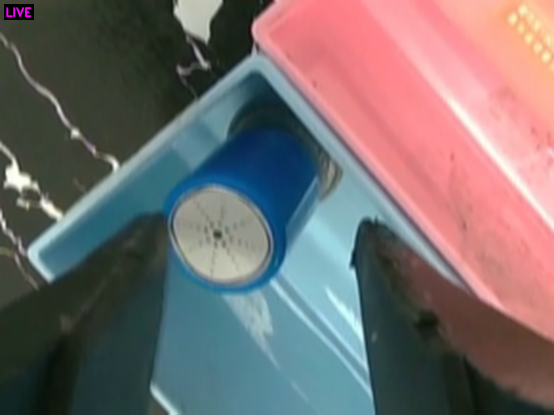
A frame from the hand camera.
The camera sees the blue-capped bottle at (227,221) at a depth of fifteen centimetres.
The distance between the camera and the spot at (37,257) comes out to sixteen centimetres.
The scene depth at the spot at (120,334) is eleven centimetres.
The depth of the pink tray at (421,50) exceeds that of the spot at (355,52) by three centimetres.
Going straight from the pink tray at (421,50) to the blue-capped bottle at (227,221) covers eight centimetres.
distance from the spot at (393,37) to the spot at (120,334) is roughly twelve centimetres
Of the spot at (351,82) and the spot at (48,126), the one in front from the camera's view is the spot at (351,82).
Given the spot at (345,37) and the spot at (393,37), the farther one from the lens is the spot at (393,37).
